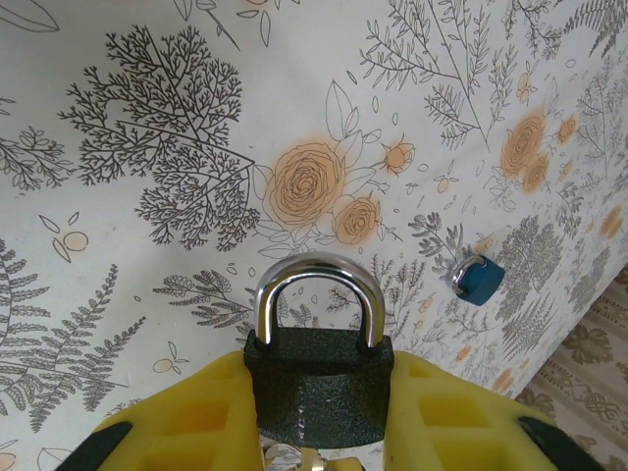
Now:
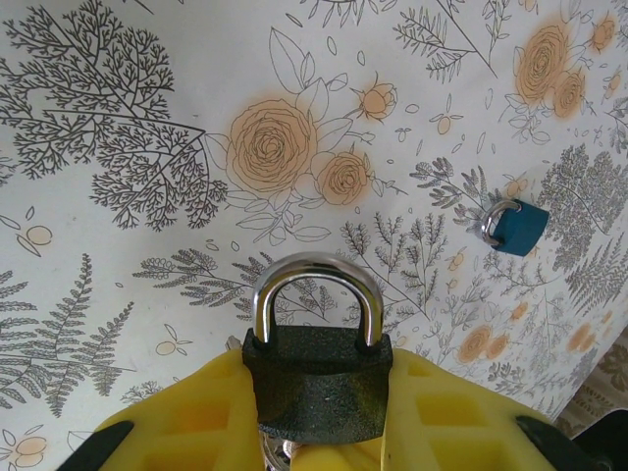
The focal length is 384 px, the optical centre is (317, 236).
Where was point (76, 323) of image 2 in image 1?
[84, 333]
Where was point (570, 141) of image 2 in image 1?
[529, 212]
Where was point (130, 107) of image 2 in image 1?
[196, 130]
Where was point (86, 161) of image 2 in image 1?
[142, 174]
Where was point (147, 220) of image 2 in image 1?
[181, 238]
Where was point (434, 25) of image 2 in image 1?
[454, 101]
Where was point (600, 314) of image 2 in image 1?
[520, 360]
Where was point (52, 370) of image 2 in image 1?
[46, 381]
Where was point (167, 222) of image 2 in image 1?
[198, 242]
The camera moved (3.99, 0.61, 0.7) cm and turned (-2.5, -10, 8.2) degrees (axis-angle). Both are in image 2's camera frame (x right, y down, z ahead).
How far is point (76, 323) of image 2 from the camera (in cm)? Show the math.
Match in image 1: (84, 333)
Lens distortion: small
Without the rotation = (84, 333) rotated by (2.5, 10, -8.2) degrees = (183, 333)
Disparity in x = 183 − 76 = 107 px
Pixels from centre = 183 − 317 = -134 px
Depth = (focal length × move right − pixels from centre × move ahead) ÷ disparity = (384 × 3.99 − (-134) × 0.7) ÷ 107 = (1532.16 − (-93.8)) ÷ 107 = 1625.96 ÷ 107 = 15.2 cm
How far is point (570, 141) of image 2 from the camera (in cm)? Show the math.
Match in image 1: (529, 212)
Lens distortion: small
Without the rotation = (529, 212) rotated by (2.5, 10, -8.2) degrees = (620, 152)
Disparity in x = 620 − 570 = 50 px
Pixels from centre = 620 − 317 = 303 px
Depth = (focal length × move right − pixels from centre × move ahead) ÷ disparity = (384 × 3.99 − 303 × 0.7) ÷ 50 = (1532.16 − 212.1) ÷ 50 = 1320.06 ÷ 50 = 26.4 cm
